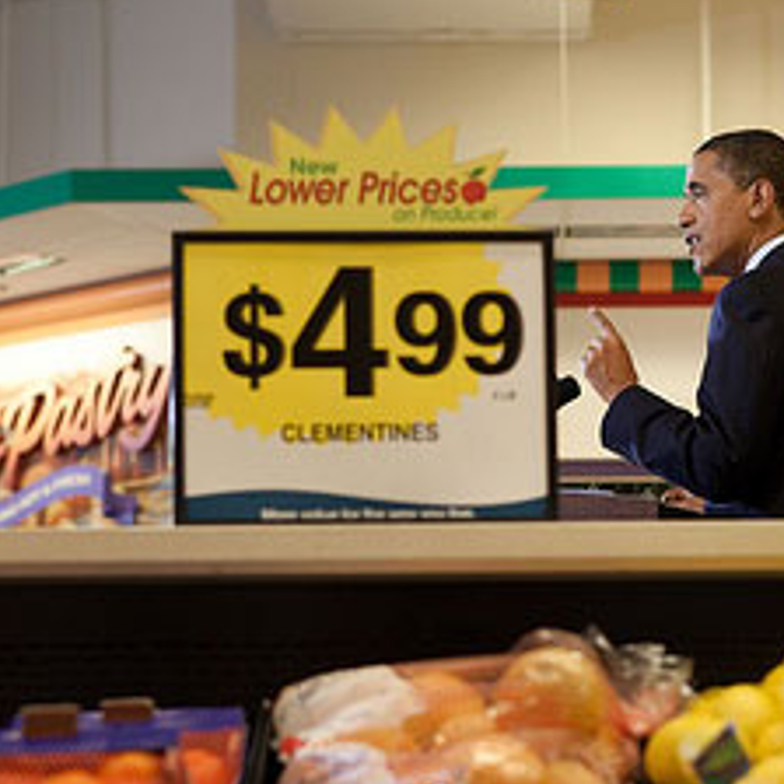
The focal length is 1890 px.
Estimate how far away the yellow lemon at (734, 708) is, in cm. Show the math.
Edges: (695, 711), (771, 698)
Real span ≈ 7.9 cm
Span in pixels = √((771 − 695)² + (711 − 698)²) = 77 px
Depth = focal length × real span / span in pixels = 1890 × 7.9 / 77 = 193.9 cm
